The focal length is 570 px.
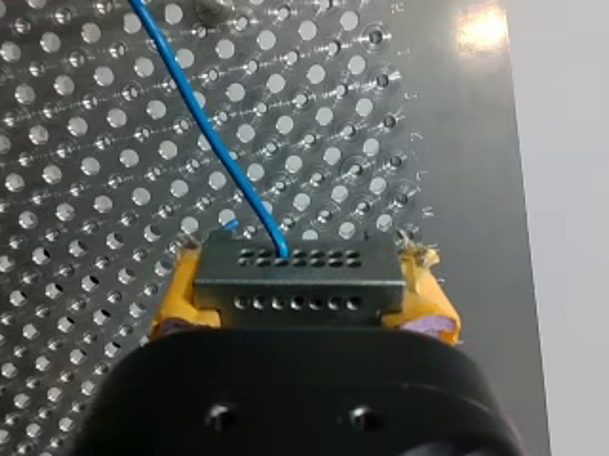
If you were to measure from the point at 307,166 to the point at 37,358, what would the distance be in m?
0.186

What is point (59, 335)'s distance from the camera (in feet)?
1.031

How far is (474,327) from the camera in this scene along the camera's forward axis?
0.316 meters

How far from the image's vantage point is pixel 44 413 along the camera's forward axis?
1.085 feet

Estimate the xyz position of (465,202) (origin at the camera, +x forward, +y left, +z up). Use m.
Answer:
(0.296, -0.083, 0.013)

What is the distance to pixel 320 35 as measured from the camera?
272 millimetres

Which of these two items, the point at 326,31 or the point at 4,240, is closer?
the point at 326,31

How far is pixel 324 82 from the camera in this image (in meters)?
0.278

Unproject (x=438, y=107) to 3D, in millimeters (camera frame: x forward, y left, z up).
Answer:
(282, -66, 59)

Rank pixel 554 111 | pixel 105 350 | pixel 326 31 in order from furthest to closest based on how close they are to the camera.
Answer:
pixel 105 350
pixel 554 111
pixel 326 31

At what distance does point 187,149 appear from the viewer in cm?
28.7

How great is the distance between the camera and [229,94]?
0.914ft

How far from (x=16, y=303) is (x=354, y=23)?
0.230 metres

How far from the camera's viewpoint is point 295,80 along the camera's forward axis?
0.912ft

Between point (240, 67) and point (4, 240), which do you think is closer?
point (240, 67)

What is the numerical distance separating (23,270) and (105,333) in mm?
54

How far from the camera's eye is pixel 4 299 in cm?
30.8

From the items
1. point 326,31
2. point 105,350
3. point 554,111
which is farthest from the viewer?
point 105,350

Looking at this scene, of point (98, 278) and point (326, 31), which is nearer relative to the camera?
point (326, 31)

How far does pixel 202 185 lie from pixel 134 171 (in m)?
0.035

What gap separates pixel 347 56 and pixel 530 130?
0.339ft

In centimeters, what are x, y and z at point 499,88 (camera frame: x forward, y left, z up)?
(28.0, -9.5, 6.8)

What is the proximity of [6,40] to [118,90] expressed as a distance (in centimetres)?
5.6
